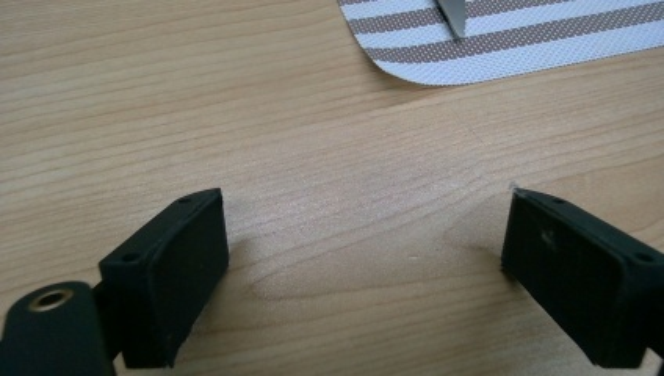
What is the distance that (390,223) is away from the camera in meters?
0.106

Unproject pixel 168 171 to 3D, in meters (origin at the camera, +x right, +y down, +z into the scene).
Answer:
(-0.055, -0.006, 0.114)

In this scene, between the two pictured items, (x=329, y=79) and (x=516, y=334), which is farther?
(x=329, y=79)

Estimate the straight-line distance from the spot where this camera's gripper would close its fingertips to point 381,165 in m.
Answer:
0.017

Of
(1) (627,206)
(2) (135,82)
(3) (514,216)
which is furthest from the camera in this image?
(2) (135,82)

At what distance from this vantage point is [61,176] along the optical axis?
11.3 centimetres

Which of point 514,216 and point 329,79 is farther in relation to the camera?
point 329,79

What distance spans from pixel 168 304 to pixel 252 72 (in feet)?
0.325

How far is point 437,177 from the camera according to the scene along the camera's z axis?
113 millimetres

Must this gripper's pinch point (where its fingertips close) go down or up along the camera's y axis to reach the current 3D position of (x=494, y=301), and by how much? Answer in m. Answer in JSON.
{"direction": "down", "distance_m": 0.024}

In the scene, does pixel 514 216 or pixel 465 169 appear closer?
pixel 514 216

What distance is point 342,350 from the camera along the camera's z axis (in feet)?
0.293

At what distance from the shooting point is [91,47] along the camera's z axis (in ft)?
0.467

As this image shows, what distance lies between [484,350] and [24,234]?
0.139 metres

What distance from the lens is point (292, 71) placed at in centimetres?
13.6

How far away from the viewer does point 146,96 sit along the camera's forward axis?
130 mm

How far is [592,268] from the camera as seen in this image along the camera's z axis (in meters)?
0.062

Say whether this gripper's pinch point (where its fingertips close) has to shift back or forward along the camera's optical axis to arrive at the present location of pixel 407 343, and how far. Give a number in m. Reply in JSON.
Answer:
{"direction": "back", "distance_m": 0.024}

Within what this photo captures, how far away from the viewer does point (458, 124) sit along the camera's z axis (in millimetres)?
123

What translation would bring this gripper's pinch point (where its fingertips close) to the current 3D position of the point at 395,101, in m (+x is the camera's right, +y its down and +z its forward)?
(0.014, -0.041, 0.015)

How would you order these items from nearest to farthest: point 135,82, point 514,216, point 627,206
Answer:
point 514,216
point 627,206
point 135,82

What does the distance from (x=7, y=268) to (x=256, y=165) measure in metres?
0.078

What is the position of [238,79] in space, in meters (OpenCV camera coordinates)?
(-0.037, -0.043, 0.134)

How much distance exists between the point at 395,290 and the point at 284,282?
3.2 cm

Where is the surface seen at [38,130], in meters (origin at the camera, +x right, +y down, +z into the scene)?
(-0.106, -0.021, 0.122)

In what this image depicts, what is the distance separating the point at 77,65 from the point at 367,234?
0.136 meters

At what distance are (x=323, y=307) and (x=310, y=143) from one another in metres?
0.055
